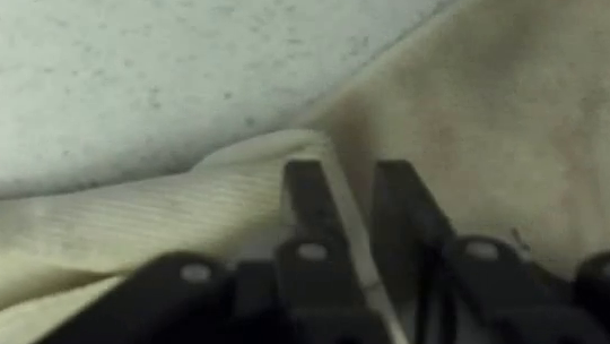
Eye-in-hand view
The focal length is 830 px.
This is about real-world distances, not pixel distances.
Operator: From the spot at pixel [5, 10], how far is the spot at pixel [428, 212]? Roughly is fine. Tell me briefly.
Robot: roughly 6 inches
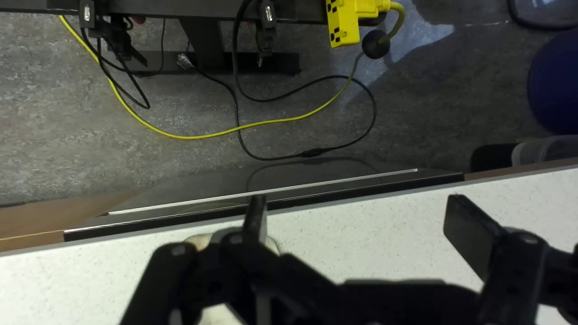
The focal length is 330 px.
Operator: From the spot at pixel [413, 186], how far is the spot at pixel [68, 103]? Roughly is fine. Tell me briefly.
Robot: roughly 47 inches
